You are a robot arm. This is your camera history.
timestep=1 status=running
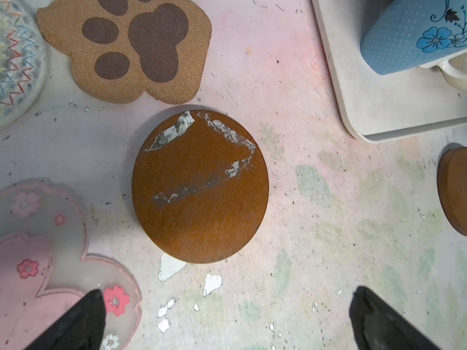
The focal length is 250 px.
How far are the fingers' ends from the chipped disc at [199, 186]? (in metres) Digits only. 0.103
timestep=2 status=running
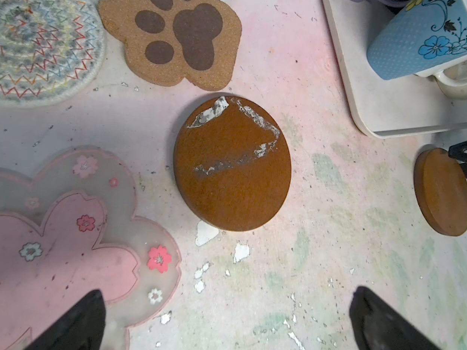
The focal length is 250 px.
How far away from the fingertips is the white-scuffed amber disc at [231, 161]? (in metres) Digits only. 0.126
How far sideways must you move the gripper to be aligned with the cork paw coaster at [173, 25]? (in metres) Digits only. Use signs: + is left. 0.045
